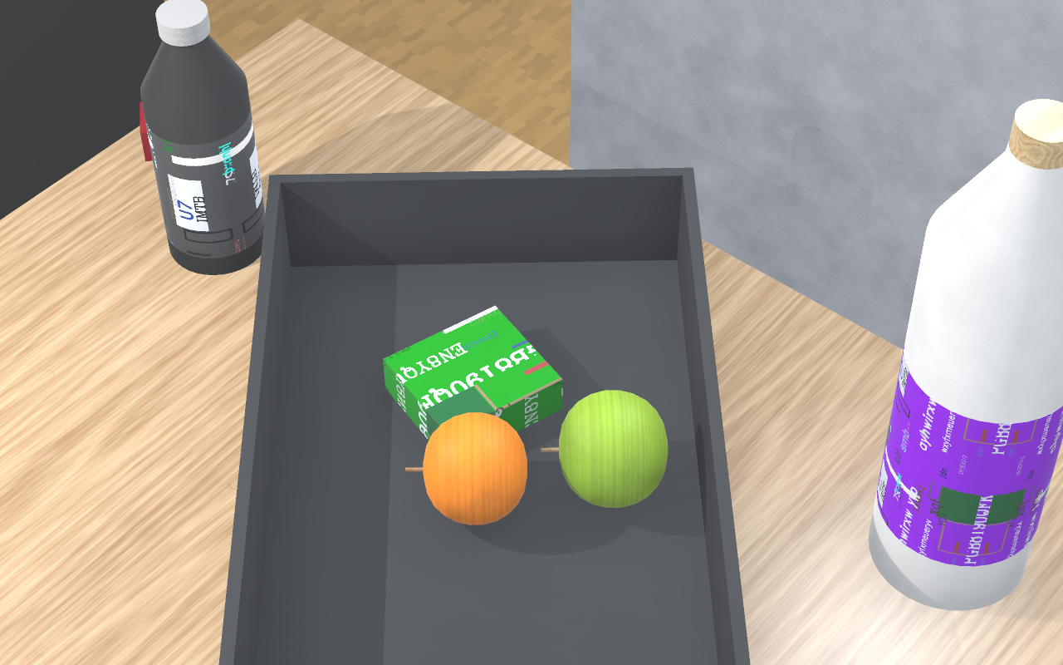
Which is further off, the surface at (480, 113) or the bottle near (203, 145)?
The surface at (480, 113)
Depth of the box near (473, 375) from the viewer? Round it.
1.17 m
Does the surface at (1003, 488) or the surface at (669, 160) sit farther from the camera?
The surface at (669, 160)
Give the 3D distance separating the surface at (999, 522) and the bottle near (203, 145). Round it.
0.51 m
